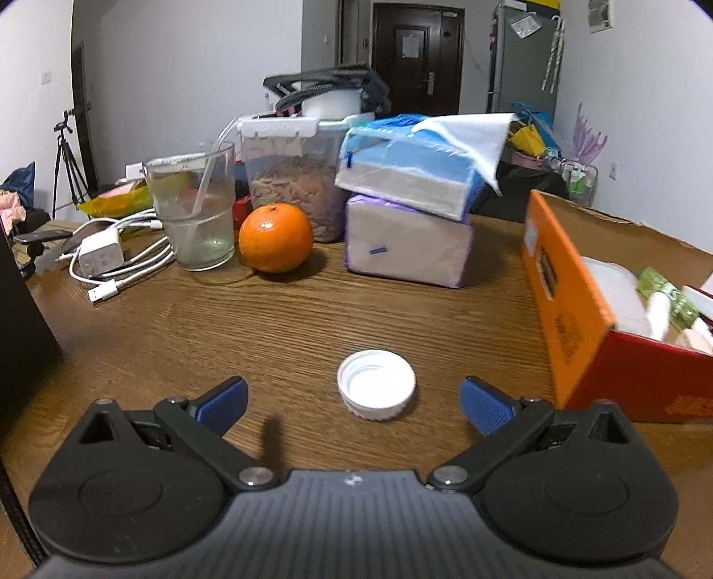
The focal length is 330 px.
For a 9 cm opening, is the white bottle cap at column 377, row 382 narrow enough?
Yes.
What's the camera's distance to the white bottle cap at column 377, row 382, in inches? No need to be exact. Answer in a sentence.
In camera coordinates, the white bottle cap at column 377, row 382 has a depth of 7 in.
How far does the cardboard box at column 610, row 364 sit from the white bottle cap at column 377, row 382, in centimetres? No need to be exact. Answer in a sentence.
Between the white bottle cap at column 377, row 382 and the cardboard box at column 610, row 364, the distance is 13 cm.
